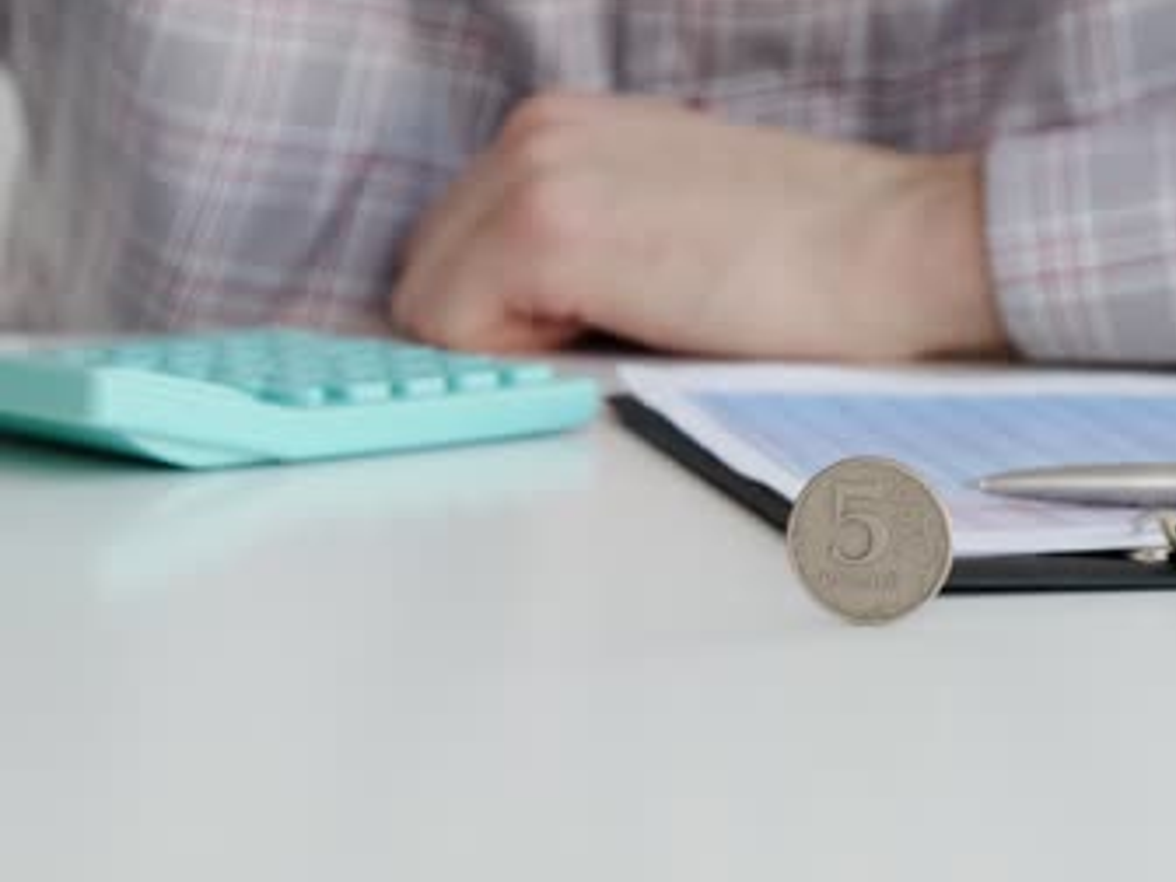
Q: In three-dimensional space, how far apart are the silver coin at pixel (869, 540) and the grid ruled paper at pixel (1037, 435) (cm)?
A: 13.9
Q: From where this photo was taken, how far away is the grid ruled paper (cm)?
A: 72.6
Q: Give me the difference in range between point (194, 194) and point (1044, 607), the first being farther. Answer in cm.
A: 36.2
Q: How far off is the silver coin from whoever took this picture (cm)?
A: 59.2
